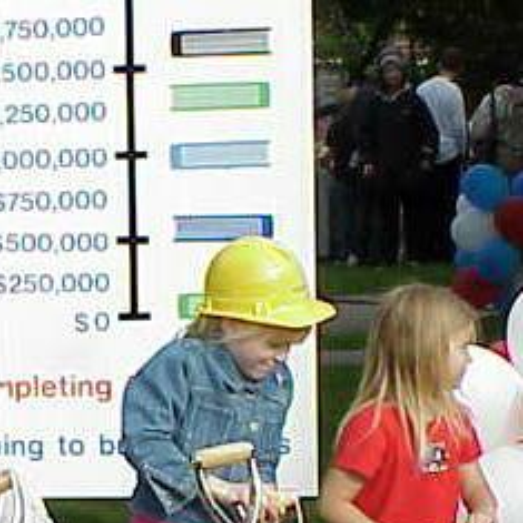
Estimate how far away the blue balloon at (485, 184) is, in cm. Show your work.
Edge pixels: (459, 187), (510, 187)
Actual span ≈ 28.9 cm
Span in the image = 510 − 459 = 51 px
Focal length ≈ 4140 px
Depth = focal length × actual span / span in the image = 4140 × 28.9 / 51 = 2346.0 cm
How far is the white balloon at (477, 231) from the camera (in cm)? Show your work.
Edge pixels: (450, 231), (498, 231)
Actual span ≈ 25.9 cm
Span in the image = 498 − 450 = 48 px
Depth = focal length × actual span / span in the image = 4140 × 25.9 / 48 = 2233.9 cm
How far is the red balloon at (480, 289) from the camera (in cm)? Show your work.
Edge pixels: (453, 275), (498, 302)
Actual span ≈ 27.6 cm
Span in the image = √((498 − 453)² + (302 − 275)²) = 52 px
Depth = focal length × actual span / span in the image = 4140 × 27.6 / 52 = 2197.4 cm
